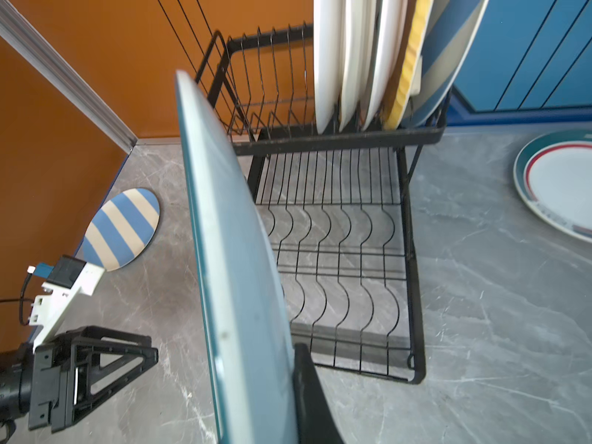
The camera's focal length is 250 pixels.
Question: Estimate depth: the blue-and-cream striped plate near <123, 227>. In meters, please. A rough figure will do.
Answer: approximately 0.57 m

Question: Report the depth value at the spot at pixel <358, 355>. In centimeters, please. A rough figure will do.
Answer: approximately 38 cm

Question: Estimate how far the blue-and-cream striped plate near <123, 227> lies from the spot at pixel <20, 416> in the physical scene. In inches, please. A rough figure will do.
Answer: approximately 16 in

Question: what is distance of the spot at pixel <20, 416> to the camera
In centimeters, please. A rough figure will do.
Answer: approximately 22 cm

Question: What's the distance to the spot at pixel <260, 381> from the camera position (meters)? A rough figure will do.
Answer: approximately 0.06 m

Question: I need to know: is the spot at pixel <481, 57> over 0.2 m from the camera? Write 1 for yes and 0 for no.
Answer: 1

